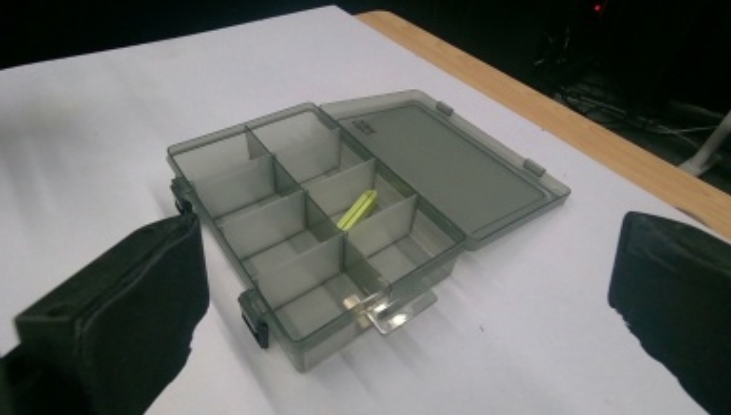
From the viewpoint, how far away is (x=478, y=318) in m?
0.28

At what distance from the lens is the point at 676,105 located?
1.64 metres

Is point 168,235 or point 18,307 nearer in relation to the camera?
point 168,235

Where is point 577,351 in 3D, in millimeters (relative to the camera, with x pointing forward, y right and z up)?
(263, 136, -92)

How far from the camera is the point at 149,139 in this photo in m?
0.39

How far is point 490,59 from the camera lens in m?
1.52

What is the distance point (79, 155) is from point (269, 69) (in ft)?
0.74

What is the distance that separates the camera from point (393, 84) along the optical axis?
1.600 feet

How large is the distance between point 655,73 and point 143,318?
1.83 metres

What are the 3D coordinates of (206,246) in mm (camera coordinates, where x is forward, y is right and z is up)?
(305, -116, -29)

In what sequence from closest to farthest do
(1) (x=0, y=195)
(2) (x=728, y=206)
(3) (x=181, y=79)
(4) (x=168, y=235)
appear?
1. (4) (x=168, y=235)
2. (1) (x=0, y=195)
3. (2) (x=728, y=206)
4. (3) (x=181, y=79)

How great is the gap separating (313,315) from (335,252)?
4.3 centimetres

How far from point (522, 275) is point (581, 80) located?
1859mm

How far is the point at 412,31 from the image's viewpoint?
0.64 metres

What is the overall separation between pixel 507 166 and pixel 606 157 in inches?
5.43

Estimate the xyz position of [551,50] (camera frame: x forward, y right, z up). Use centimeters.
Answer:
(164.0, 74.9, 63.3)

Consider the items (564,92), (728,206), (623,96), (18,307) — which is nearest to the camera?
(18,307)

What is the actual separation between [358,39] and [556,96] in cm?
148.1

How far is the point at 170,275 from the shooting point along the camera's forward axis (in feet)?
0.24

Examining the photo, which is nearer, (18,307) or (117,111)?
(18,307)

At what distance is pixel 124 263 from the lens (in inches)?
2.59

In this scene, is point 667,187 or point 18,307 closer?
point 18,307

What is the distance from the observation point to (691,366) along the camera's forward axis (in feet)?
0.22
